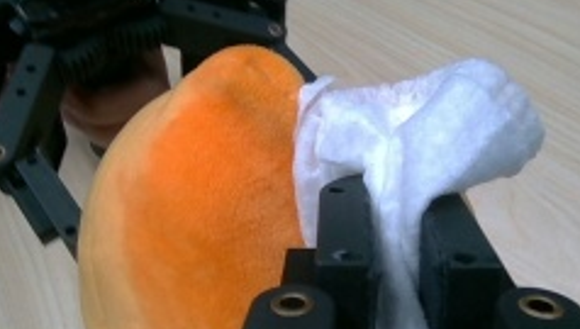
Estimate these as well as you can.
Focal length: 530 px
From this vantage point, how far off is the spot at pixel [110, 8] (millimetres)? I'd estimate 202 millimetres.
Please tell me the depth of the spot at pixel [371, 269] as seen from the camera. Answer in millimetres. 73 millimetres from the camera.
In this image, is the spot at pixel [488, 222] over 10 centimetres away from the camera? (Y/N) Y
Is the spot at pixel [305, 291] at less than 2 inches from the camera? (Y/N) N
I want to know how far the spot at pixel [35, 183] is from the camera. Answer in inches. Estimated at 6.4 inches.
